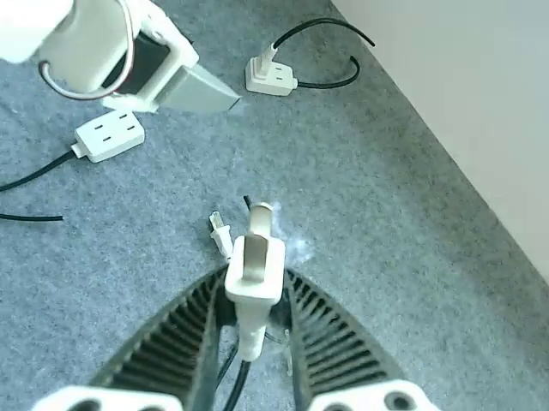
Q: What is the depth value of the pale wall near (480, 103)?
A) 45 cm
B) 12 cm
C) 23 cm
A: A)
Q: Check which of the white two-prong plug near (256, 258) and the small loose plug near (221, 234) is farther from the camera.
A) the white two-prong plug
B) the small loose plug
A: B)
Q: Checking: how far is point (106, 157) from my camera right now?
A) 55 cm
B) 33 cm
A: B)
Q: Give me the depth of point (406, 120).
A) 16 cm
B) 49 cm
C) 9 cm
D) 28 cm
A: B)
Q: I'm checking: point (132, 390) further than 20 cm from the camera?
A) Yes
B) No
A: B)
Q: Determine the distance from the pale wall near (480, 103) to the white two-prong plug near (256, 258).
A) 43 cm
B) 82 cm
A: A)
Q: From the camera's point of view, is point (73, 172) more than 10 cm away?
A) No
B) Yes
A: B)
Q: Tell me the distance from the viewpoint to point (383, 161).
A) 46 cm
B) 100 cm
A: A)
